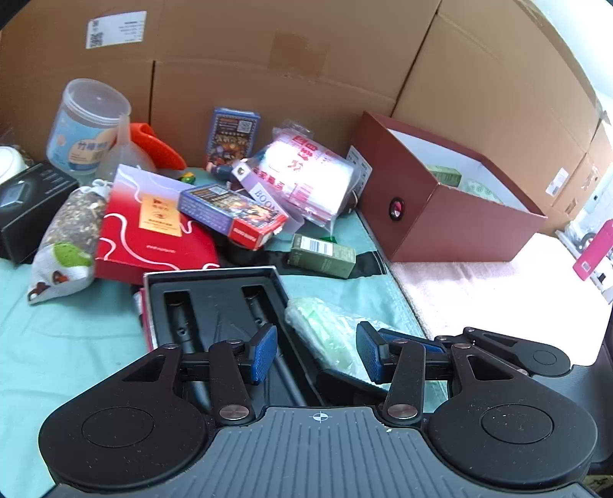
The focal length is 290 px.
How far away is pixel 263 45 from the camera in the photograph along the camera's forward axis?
266mm

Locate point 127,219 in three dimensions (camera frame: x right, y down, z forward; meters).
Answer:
(-0.150, -0.032, 0.188)

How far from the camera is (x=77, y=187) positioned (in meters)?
0.20

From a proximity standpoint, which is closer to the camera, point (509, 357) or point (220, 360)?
point (220, 360)

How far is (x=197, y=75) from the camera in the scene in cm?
26.9

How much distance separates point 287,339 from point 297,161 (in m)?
0.19

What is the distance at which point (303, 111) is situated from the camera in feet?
1.14

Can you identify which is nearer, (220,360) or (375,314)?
(220,360)

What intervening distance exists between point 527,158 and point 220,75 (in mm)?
635

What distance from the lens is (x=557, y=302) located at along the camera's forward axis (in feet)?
1.27

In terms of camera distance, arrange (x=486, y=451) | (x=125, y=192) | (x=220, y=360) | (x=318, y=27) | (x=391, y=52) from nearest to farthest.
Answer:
(x=486, y=451) → (x=220, y=360) → (x=125, y=192) → (x=318, y=27) → (x=391, y=52)

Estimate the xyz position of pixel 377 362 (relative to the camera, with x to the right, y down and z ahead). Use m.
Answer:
(0.023, 0.039, 0.102)

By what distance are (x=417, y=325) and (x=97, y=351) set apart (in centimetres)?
27.1

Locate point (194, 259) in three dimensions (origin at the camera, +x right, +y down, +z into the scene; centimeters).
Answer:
(-9.7, 0.0, 21.0)

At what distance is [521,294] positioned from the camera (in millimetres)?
357

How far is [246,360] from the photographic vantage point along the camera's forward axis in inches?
3.69

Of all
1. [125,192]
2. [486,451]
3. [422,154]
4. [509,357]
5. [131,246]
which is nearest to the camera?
[486,451]

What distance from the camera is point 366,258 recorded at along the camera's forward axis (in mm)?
304

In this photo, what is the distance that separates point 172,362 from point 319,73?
361mm

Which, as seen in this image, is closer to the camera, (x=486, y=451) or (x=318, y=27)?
(x=486, y=451)

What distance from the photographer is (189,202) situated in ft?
0.77

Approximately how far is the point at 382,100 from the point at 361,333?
14.14 inches

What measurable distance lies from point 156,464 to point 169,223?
217 millimetres
